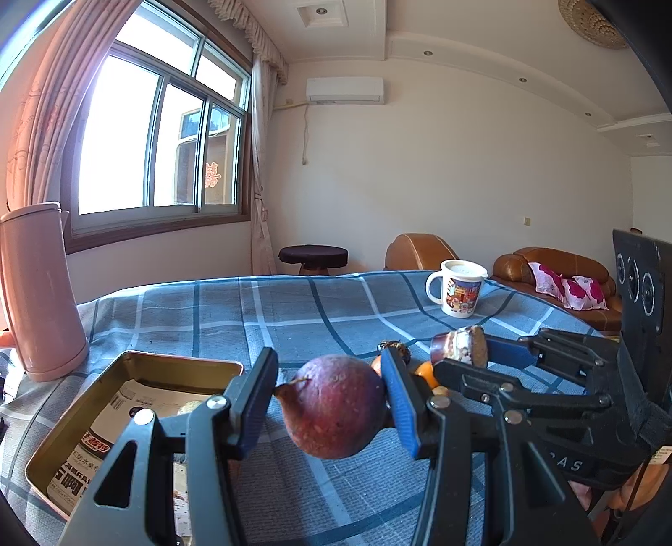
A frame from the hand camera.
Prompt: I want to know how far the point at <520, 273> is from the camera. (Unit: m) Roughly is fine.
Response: ~1.96m

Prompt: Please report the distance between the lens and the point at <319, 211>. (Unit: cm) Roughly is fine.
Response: ~252cm

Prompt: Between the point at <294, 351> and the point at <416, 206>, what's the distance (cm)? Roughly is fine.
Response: ~239cm

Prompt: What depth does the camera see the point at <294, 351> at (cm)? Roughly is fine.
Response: ~33cm

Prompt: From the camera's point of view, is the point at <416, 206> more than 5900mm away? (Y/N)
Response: N

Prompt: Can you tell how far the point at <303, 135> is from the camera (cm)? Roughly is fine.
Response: ~233cm

